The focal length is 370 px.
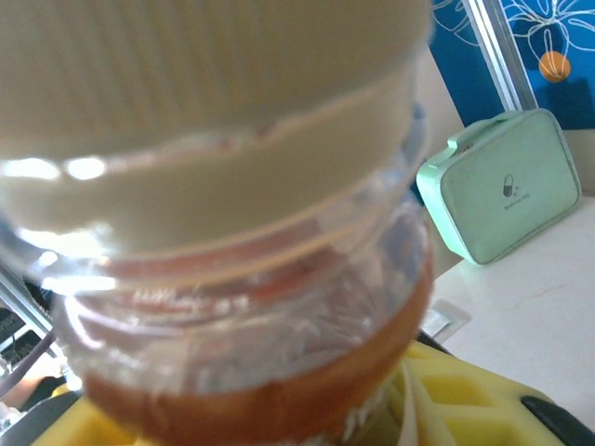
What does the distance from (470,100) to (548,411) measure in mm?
826

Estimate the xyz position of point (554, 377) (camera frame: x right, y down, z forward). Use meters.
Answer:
(0.335, 0.200, 0.468)

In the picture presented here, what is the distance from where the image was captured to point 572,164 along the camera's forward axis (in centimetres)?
68.0

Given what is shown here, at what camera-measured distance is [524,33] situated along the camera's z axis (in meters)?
0.680

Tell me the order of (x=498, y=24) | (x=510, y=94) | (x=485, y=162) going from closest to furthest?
(x=485, y=162)
(x=498, y=24)
(x=510, y=94)

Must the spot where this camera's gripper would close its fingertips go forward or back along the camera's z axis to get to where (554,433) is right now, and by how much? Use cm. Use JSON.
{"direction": "back", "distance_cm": 4.0}

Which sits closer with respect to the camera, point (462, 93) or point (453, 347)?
point (453, 347)

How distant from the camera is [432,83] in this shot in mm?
734

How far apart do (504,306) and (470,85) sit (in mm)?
451

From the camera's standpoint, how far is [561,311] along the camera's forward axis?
0.542m

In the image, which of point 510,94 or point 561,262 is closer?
point 561,262

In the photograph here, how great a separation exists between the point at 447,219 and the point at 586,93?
330 mm

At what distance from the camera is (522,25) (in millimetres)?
674

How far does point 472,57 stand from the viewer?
0.739m

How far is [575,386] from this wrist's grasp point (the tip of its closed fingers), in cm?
52.1

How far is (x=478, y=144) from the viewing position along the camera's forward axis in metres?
0.641

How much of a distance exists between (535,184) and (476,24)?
1.100 ft

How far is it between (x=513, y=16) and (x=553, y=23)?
79 millimetres

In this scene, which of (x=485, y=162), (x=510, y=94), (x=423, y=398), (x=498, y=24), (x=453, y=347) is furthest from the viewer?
(x=510, y=94)

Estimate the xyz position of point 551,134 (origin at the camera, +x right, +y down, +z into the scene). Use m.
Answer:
(0.461, -0.160, 0.651)

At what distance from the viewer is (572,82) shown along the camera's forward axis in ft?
2.152

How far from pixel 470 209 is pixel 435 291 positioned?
18.0 cm

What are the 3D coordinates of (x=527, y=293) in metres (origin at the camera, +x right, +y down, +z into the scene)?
(0.387, 0.117, 0.605)

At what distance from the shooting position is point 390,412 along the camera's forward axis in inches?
2.42

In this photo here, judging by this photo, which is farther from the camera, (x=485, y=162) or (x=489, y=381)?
(x=485, y=162)

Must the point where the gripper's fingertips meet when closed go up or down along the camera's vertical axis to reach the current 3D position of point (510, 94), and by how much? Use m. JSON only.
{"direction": "up", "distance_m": 0.301}

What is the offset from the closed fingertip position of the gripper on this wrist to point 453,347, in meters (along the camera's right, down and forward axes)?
(0.257, 0.171, 0.500)
